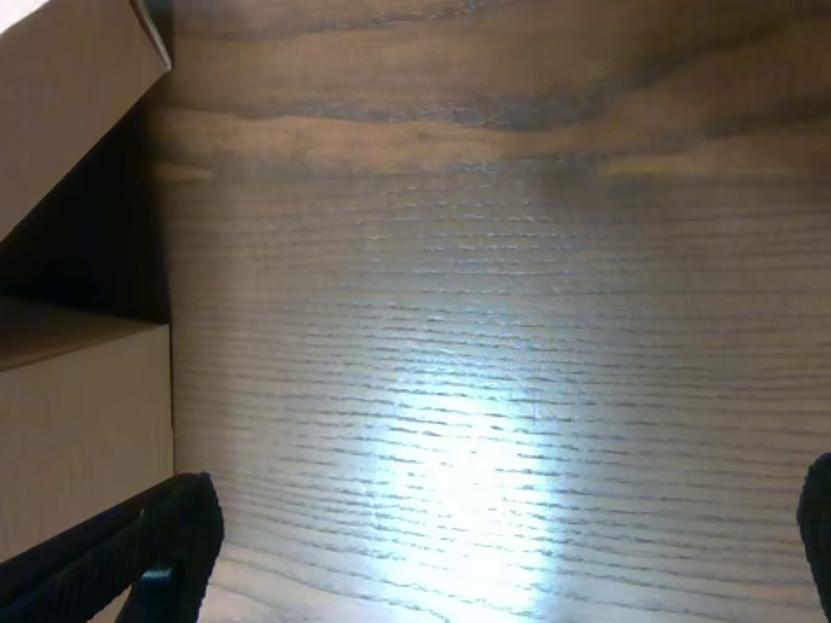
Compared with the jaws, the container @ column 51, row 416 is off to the left.
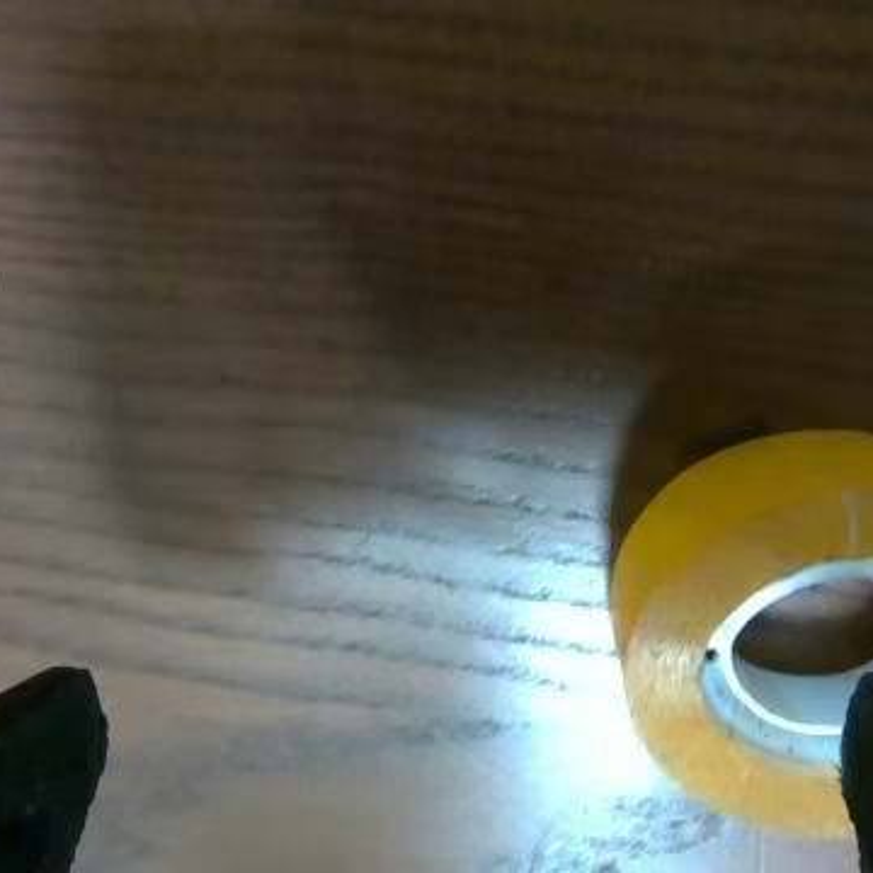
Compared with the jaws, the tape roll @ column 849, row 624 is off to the right.
